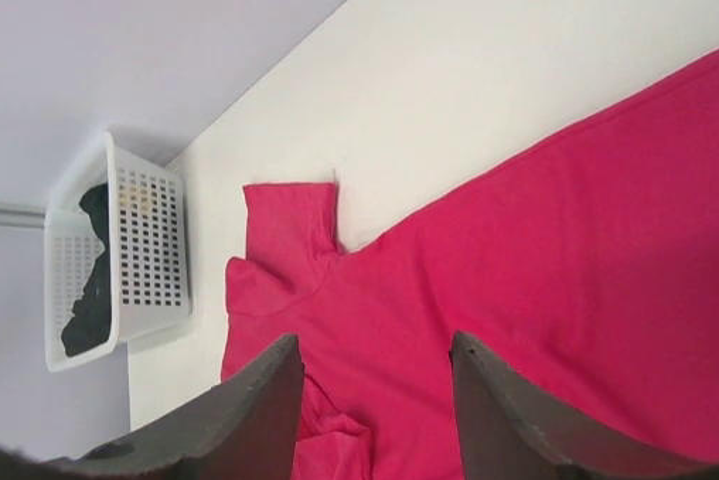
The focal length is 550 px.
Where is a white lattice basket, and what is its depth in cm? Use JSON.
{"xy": [149, 278], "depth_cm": 64.4}
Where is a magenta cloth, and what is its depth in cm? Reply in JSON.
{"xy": [640, 261], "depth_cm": 28.4}
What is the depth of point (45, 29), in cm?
47.2
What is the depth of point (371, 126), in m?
0.451
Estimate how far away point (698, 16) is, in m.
0.270
